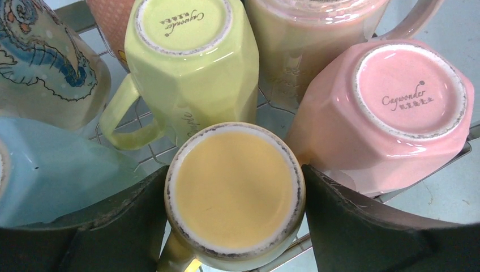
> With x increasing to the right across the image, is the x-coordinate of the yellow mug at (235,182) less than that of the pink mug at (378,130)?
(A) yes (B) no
(A)
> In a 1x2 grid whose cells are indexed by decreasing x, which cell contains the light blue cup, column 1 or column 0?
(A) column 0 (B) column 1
(B)
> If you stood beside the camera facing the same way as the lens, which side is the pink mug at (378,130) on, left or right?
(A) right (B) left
(A)
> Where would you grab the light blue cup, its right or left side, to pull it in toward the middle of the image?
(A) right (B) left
(A)
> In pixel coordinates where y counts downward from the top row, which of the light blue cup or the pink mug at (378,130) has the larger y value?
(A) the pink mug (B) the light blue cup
(B)
